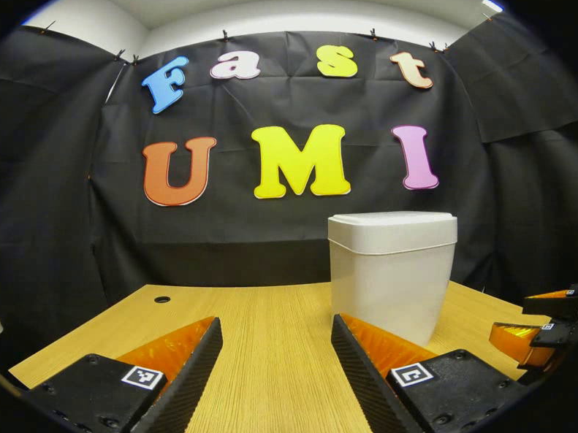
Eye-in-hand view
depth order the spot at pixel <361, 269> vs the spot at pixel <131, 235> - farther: the spot at pixel <131, 235>
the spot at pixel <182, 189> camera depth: 0.744 m
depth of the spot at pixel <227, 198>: 0.752 m
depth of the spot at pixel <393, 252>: 0.269 m
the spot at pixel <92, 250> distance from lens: 0.641 m
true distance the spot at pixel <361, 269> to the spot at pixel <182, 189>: 0.677 m
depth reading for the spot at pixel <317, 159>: 0.775 m
